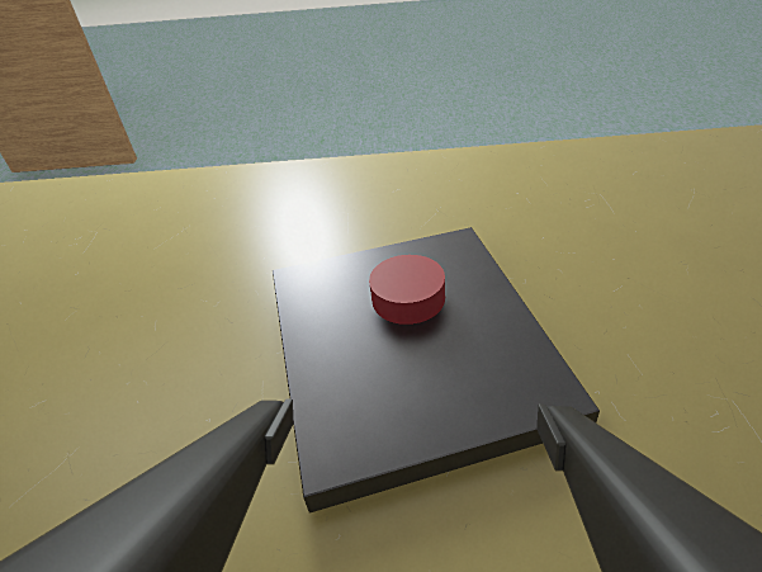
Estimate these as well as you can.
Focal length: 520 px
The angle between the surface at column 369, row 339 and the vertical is 90°.
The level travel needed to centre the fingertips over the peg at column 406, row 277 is 124 mm.
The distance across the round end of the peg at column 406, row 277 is 39 mm.
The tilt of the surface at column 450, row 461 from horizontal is 89°.
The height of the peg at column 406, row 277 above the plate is 15 mm.
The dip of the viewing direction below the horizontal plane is 40°.
